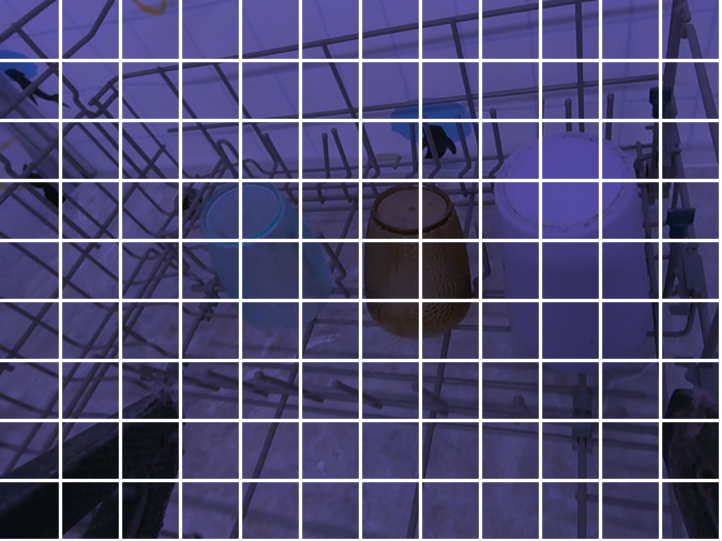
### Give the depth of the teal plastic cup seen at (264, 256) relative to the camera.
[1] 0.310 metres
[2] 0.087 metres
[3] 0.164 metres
[1]

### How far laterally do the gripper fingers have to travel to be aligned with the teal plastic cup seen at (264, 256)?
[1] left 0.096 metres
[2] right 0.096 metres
[1]

